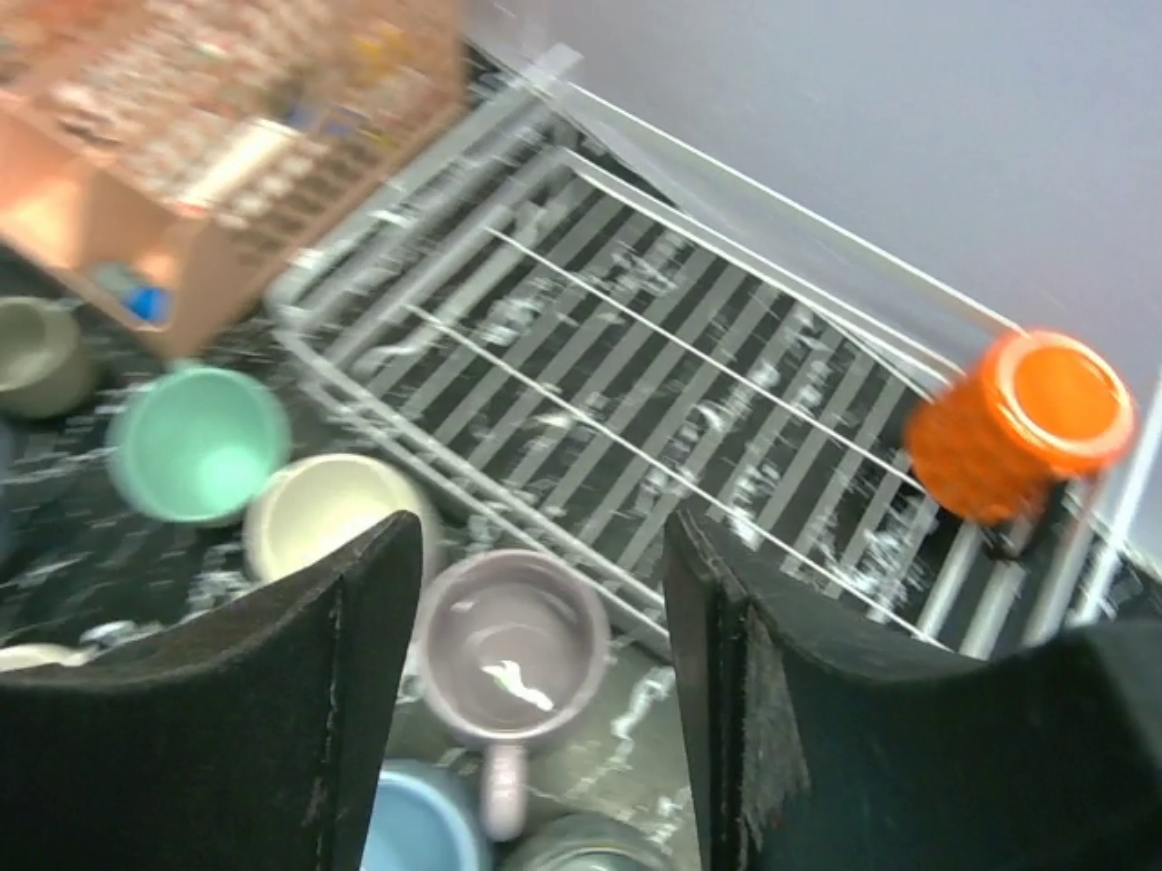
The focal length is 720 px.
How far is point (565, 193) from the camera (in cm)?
57.2
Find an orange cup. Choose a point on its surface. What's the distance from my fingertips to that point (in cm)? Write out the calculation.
Where the fingertips would meet: pixel (543, 522), depth ≈ 14.9 cm
Orange cup: pixel (1043, 416), depth ≈ 37.1 cm
Ahead = object depth − fingertip depth = 37.1 − 14.9 = 22.2 cm
Right of the fingertips ≈ 25.0 cm
Down from the fingertips ≈ -3.0 cm
Distance = √(ahead² + right² + down²) = √(22.2² + 25.0² + (-3.0)²) = 33.6 cm
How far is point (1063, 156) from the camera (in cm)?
38.7
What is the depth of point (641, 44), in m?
0.540
